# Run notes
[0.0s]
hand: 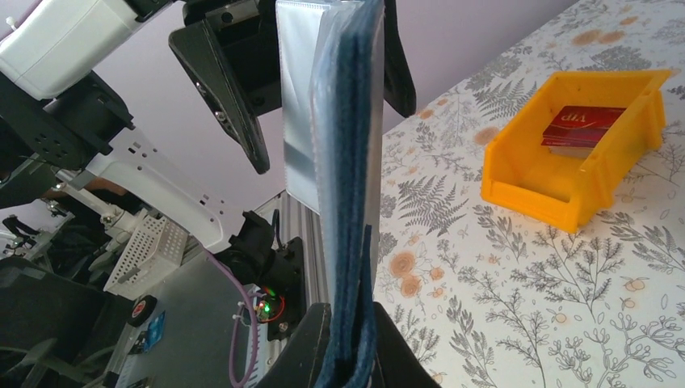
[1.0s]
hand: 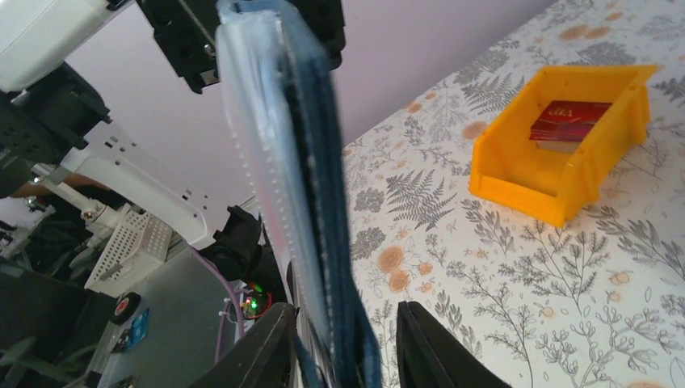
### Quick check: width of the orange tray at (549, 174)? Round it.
0.13 metres.

